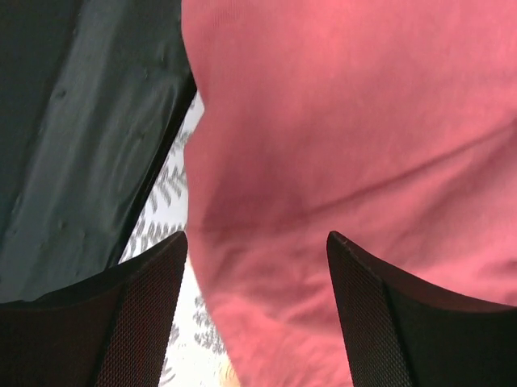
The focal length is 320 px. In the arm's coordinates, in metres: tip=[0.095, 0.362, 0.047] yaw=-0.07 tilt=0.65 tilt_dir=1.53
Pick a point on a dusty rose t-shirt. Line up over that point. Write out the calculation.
Dusty rose t-shirt: at (358, 120)
Going straight down, the gripper lands at: (257, 218)
Offset right in the picture ~ 0.052 m
Offset up in the picture ~ 0.054 m
Picture right, in the arm's axes = (cos(yaw), sin(yaw)) = (cos(-0.07), sin(-0.07)) = (0.998, -0.070)
Picture up, in the arm's axes = (-sin(yaw), cos(yaw)) = (0.070, 0.998)
Move = offset right * picture right + offset up * picture up = 0.052 * (0.998, -0.070) + 0.054 * (0.070, 0.998) = (0.056, 0.050) m
Target = tip + move = (0.095, 0.362) + (0.056, 0.050) = (0.151, 0.412) m
Length of the move = sqrt(0.056**2 + 0.050**2) = 0.075 m
Lined up before the move (within 0.02 m)? 0.075 >= 0.02, so no
